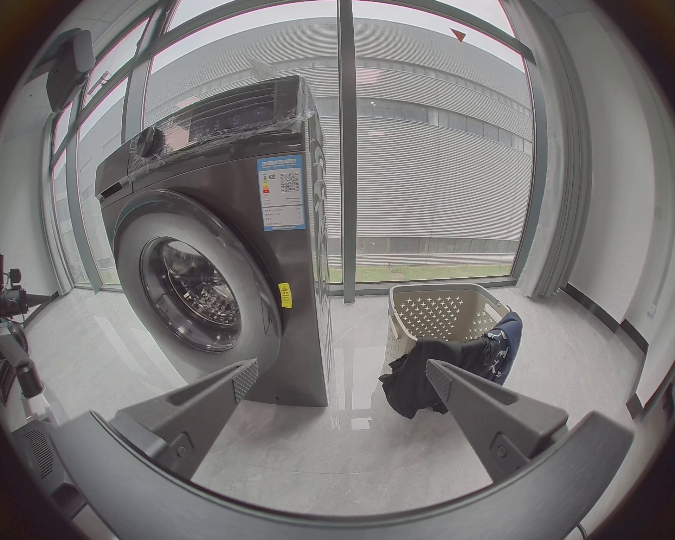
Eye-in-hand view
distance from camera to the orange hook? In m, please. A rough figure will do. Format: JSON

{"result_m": null}

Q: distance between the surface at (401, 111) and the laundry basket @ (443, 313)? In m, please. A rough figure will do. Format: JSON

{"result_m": 1.04}

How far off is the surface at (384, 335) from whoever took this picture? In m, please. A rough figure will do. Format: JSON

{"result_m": 0.85}

